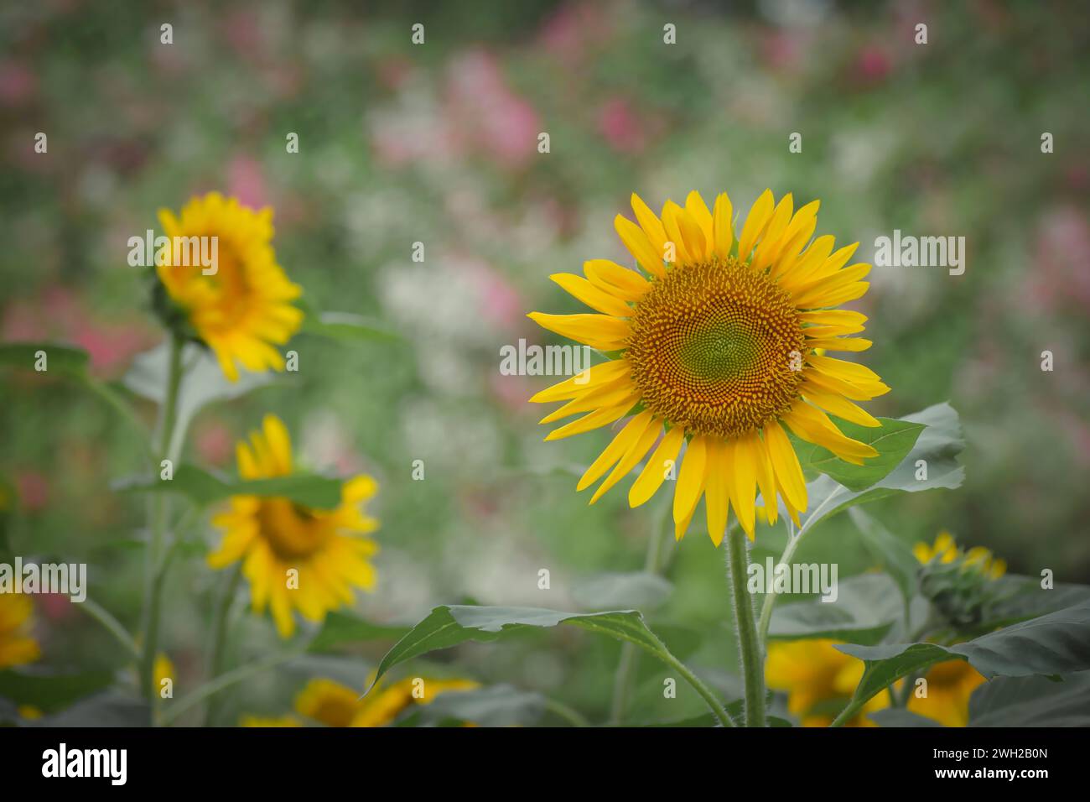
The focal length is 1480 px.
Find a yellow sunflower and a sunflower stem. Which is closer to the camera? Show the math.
Yellow sunflower: at (716, 356), depth ~ 69.6 cm
Sunflower stem: at (159, 530), depth ~ 93.0 cm
Comparison: 69.6 < 93.0
Answer: yellow sunflower
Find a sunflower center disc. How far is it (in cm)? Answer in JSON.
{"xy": [718, 348], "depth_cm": 70.0}
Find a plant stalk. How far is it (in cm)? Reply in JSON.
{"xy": [747, 627], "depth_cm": 68.1}
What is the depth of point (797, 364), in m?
0.69
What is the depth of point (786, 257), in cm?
69.1
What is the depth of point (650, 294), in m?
0.70
